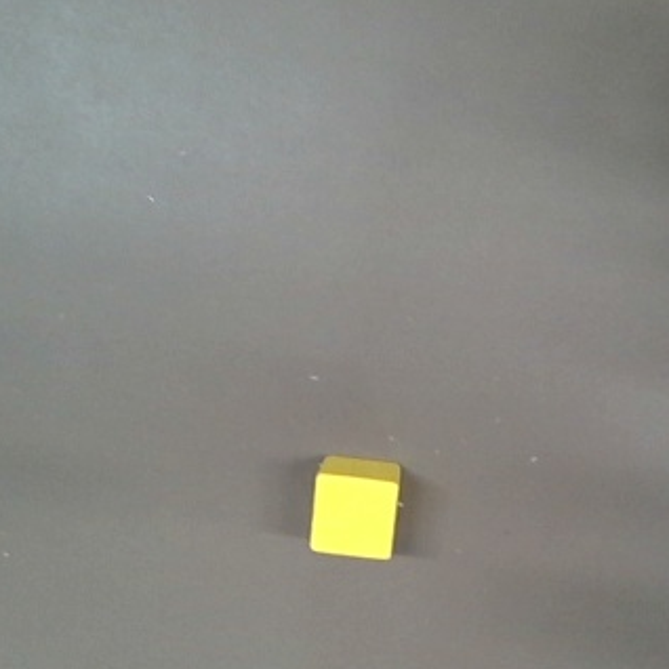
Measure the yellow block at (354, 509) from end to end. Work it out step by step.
Physical span ≈ 5.9 cm
Edge pixels: (350, 556), (360, 460)
Apparent span = √((360 − 350)² + (556 − 460)²) = 97 px
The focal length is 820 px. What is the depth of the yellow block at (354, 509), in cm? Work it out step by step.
Depth = focal length × physical span / apparent span = 820 × 5.9 / 97 = 49.9 cm
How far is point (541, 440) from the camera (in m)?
0.525
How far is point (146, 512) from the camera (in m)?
0.542
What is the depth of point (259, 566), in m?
0.548
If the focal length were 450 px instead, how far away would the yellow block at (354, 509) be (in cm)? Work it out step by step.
Depth = focal length × physical span / apparent span = 450 × 5.9 / 97 = 27.4 cm
